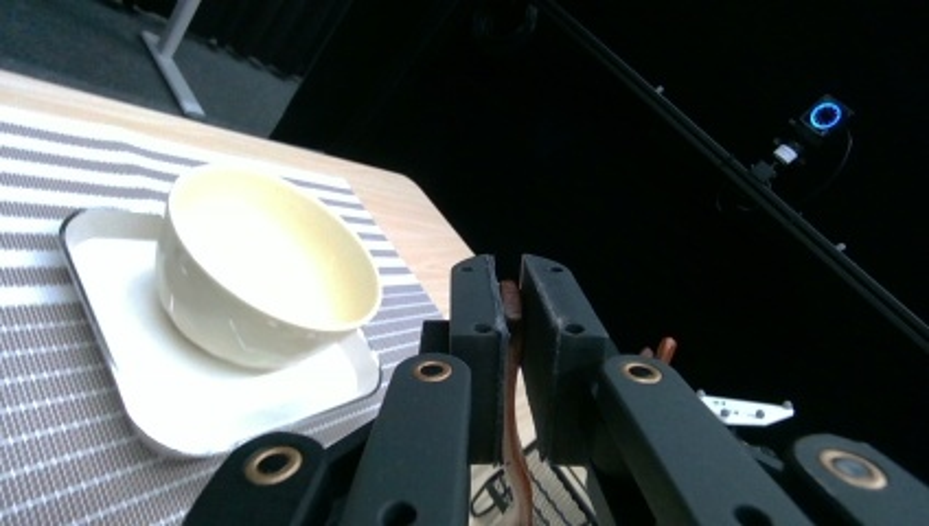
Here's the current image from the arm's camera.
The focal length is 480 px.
I need to know which of the white tray at [202, 402] and the cream bowl at [268, 283] is farther from the camera. Answer in a sentence.
Checking the white tray at [202, 402] against the cream bowl at [268, 283], the farther from the camera turns out to be the cream bowl.
For a two-finger grasp, how wide is the cream bowl at [268, 283] in millimeters? Answer in a sentence.
The real-world width of the cream bowl at [268, 283] is close to 110 millimetres.
